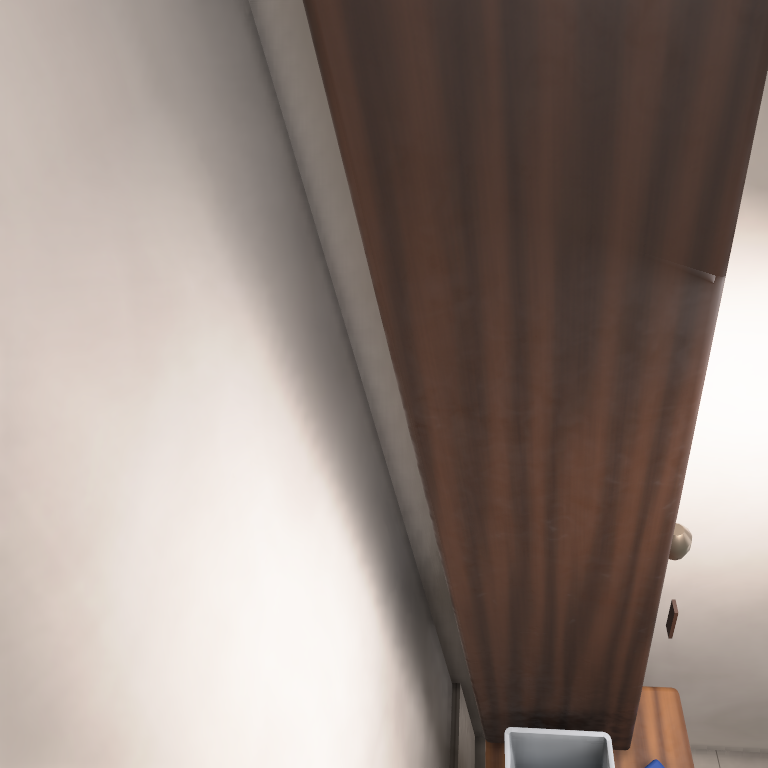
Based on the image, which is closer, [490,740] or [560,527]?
[560,527]

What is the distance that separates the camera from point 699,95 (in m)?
0.433

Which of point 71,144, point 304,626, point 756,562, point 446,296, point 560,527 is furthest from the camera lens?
point 756,562

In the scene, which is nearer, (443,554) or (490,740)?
(443,554)

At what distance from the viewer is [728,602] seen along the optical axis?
1406mm

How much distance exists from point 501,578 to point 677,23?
70.5cm

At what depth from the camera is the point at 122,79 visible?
17.58 inches

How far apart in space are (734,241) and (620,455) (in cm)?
33.6

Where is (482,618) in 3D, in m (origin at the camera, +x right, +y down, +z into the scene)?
(0.152, 0.362, 0.991)

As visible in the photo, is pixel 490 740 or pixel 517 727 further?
pixel 490 740

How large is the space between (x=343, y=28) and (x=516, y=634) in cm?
89.5

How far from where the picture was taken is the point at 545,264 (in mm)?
539

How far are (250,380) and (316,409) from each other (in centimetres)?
20.0

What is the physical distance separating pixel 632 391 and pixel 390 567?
2.245ft

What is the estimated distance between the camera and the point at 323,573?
0.806 meters

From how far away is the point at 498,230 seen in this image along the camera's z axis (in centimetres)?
52.1

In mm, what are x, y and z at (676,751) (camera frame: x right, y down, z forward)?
(599, 752, 1315)

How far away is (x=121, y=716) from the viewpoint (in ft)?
1.328

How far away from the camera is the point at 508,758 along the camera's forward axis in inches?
46.03

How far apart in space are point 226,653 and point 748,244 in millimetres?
764

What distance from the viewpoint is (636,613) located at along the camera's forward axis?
0.928m

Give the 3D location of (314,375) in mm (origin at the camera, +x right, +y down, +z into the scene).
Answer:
(-88, -11, 818)

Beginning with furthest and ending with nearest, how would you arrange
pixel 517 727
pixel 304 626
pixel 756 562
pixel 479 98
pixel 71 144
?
pixel 756 562, pixel 517 727, pixel 304 626, pixel 479 98, pixel 71 144
